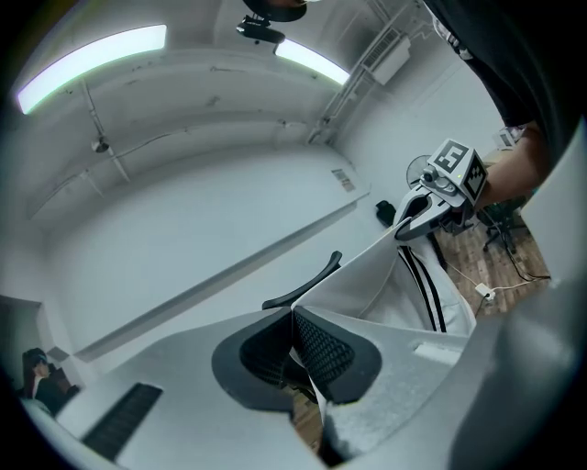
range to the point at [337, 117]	227 centimeters.
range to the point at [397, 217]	23 centimeters.
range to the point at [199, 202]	142 centimeters.
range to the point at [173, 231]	119 centimeters.
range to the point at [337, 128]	269 centimeters.
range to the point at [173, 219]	123 centimeters.
